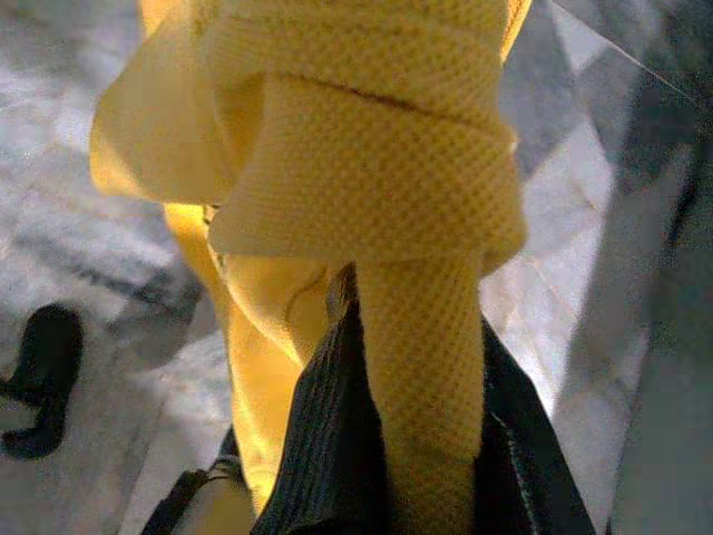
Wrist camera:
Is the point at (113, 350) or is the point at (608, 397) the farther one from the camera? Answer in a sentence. Measured from the camera, the farther of the point at (113, 350) and the point at (608, 397) is the point at (608, 397).
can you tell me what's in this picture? a textured yellow fabric hangs down the middle of the view with black ribbed material below it, over a grey and white floor with dark footwear at the left.
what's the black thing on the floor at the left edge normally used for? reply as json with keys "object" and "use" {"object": "what looks like a black shoe or sandal", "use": "worn on the foot to protect it while walking"}
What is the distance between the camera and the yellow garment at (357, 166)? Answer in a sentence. In this image, the depth of the yellow garment at (357, 166) is roughly 5.5 cm.
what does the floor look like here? it's a shiny grey and white stone-like floor with some angular patterned pieces on the right.
